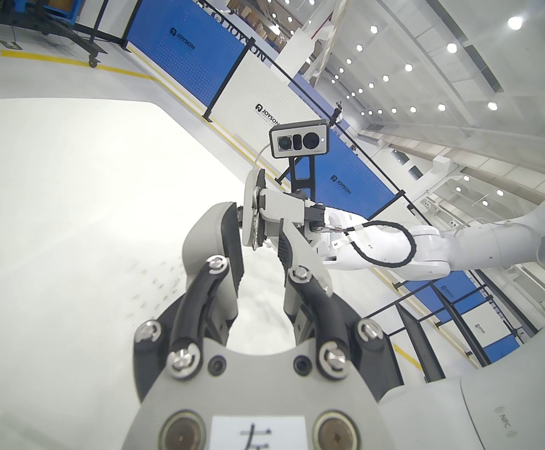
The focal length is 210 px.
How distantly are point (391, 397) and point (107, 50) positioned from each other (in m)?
3.773

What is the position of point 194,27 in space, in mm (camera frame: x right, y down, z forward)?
(-901, -2534, 2443)

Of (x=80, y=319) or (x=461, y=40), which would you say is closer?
(x=80, y=319)

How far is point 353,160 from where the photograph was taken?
2.951m

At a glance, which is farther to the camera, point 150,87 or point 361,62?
point 361,62

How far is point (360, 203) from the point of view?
3264 millimetres

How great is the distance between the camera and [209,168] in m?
0.548

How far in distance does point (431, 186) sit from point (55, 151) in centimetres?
730.9

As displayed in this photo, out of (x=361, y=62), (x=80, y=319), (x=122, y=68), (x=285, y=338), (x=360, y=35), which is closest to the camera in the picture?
(x=80, y=319)

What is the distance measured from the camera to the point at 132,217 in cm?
28.5

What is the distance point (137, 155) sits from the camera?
1.231 ft

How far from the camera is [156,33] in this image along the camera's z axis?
8.304ft

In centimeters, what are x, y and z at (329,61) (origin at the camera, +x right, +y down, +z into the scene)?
(210.6, -538.8, 640.6)

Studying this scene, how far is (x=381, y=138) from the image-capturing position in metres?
6.697

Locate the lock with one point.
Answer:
(256, 233)

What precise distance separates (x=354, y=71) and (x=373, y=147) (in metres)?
2.496

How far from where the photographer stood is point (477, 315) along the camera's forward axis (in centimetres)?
426.4

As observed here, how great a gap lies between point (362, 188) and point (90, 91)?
340.3 cm
